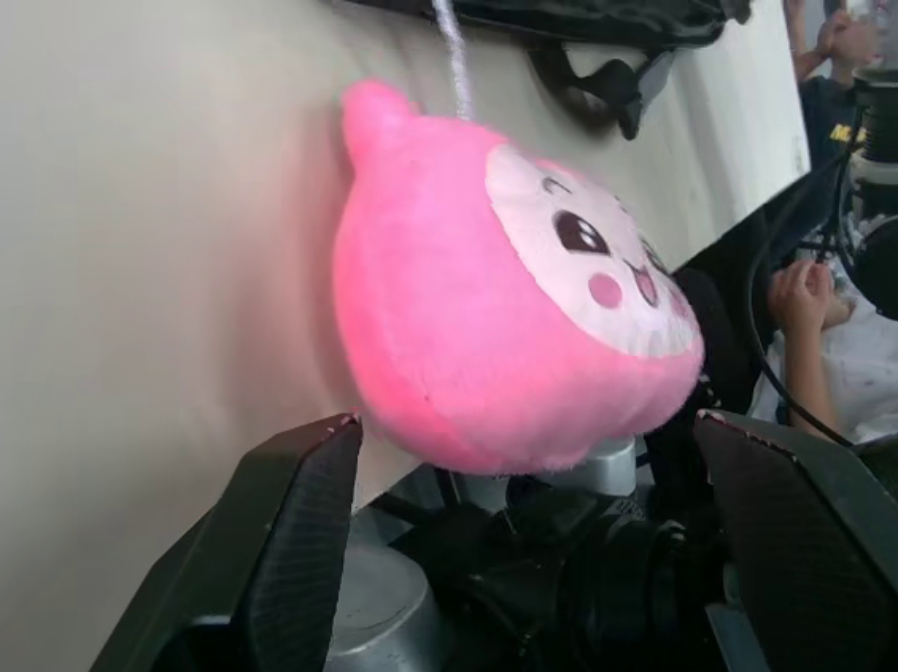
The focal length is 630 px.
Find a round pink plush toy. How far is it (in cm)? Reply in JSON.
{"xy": [518, 329], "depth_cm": 11.5}
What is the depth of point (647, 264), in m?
0.156
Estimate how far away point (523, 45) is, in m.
0.232
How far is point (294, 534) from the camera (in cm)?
6.8
